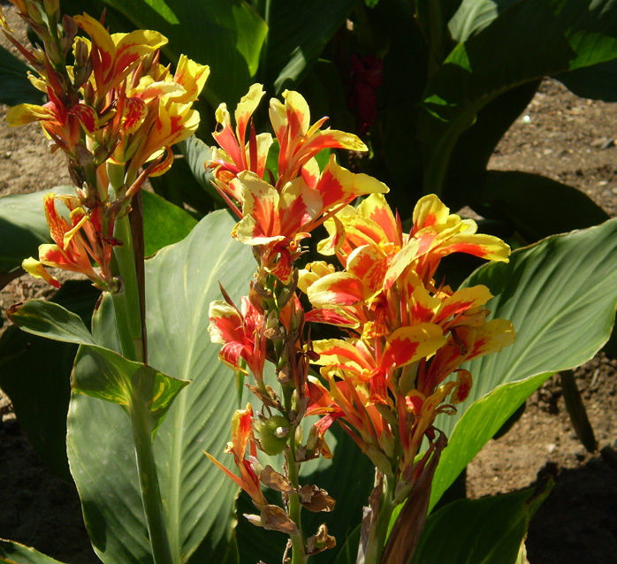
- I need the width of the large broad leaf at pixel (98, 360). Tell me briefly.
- Just about 0.057 m.
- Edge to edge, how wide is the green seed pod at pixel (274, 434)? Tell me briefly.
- 0.026 m, roughly.
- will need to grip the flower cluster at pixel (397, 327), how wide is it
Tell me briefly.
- Around 0.141 m across.
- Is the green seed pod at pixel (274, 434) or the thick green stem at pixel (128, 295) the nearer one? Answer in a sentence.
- The nearer one is the green seed pod.
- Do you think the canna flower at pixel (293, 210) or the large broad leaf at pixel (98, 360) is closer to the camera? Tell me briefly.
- The canna flower, by the look of it.
